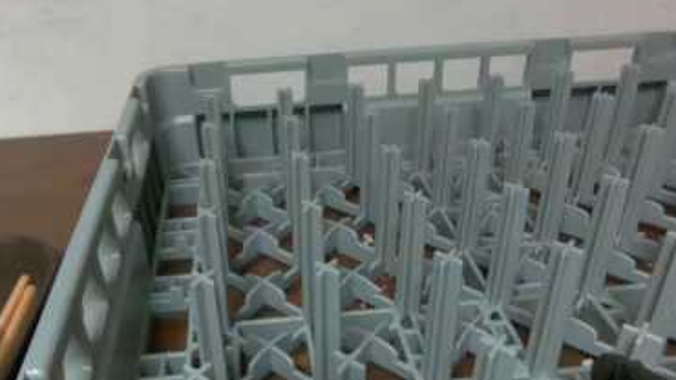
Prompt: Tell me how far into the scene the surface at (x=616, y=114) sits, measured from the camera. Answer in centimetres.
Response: ~48.5 cm

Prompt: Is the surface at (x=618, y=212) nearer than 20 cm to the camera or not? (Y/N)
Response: N

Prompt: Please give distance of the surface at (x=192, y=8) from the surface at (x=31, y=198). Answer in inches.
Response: ~8.9 in

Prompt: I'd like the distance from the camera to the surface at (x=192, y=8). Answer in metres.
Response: ~0.545 m

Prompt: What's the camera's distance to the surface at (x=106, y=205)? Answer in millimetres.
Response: ~287 mm

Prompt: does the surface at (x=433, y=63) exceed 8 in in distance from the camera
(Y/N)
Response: Y

